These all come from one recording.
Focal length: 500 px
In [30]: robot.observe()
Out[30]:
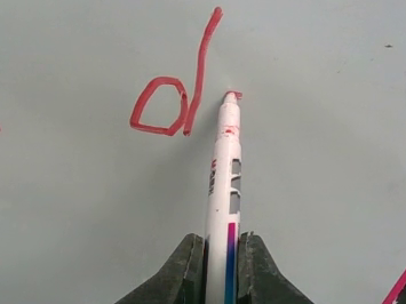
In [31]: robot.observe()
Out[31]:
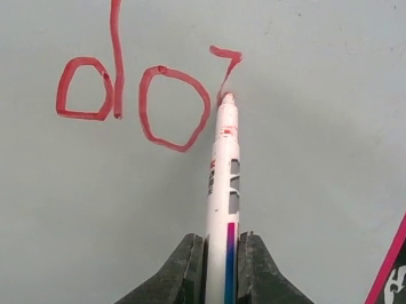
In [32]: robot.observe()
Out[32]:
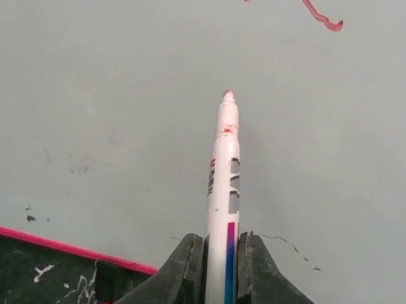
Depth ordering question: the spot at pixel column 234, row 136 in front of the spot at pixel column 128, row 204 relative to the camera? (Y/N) Y
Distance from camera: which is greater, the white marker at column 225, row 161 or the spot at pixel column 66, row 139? the spot at pixel column 66, row 139
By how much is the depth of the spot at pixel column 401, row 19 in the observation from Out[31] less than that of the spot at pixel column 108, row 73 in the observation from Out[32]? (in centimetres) 7.8 centimetres
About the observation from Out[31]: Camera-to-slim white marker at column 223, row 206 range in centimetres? approx. 14.7 centimetres
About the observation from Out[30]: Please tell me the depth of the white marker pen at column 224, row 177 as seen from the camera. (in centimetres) approx. 15.5 centimetres
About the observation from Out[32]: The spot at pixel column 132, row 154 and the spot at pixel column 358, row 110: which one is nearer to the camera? the spot at pixel column 358, row 110
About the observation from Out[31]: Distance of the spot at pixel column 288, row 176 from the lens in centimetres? approx. 22.1 centimetres
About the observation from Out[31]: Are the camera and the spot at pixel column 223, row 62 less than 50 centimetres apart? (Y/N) Y
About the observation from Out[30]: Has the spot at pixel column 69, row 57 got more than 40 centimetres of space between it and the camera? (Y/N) N
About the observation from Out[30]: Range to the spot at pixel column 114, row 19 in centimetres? approx. 17.5 centimetres
